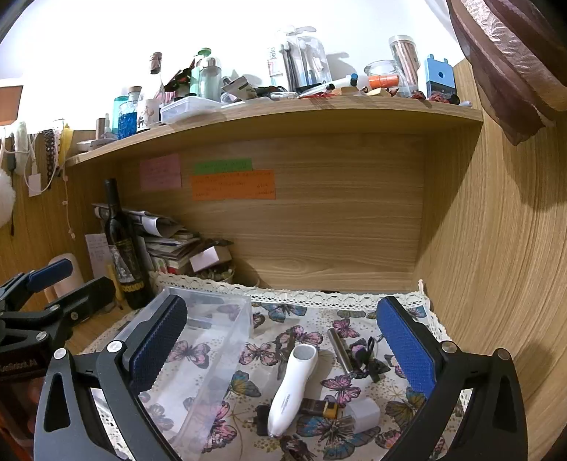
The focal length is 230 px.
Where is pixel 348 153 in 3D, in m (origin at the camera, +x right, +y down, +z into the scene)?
(0.128, -0.152, 0.420)

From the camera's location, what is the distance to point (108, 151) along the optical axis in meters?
0.287

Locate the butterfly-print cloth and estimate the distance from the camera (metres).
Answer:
(308,323), 0.385 metres

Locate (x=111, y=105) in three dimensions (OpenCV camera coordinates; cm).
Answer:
(-42.6, -31.5, 37.8)

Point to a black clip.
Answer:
(369, 359)

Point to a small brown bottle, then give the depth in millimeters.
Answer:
[319, 407], 208 millimeters

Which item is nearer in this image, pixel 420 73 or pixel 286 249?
pixel 420 73

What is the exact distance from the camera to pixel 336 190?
448 millimetres

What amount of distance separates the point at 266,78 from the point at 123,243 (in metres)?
0.445

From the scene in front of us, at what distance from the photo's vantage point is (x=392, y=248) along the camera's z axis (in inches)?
17.83

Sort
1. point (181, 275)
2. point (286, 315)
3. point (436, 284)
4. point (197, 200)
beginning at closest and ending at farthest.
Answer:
point (436, 284) < point (286, 315) < point (181, 275) < point (197, 200)

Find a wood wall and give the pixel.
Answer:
[507, 267]

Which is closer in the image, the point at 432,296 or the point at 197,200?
the point at 432,296

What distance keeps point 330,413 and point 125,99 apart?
0.698 meters

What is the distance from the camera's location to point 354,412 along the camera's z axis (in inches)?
7.10

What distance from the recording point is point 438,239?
1.094ft

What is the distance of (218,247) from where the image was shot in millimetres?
485

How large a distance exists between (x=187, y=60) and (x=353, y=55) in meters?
0.368

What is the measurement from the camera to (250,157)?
464 millimetres

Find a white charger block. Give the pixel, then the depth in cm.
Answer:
[364,413], 17.8 cm

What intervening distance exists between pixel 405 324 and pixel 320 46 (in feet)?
1.572

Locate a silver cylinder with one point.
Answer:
(340, 350)

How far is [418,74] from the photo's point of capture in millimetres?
250
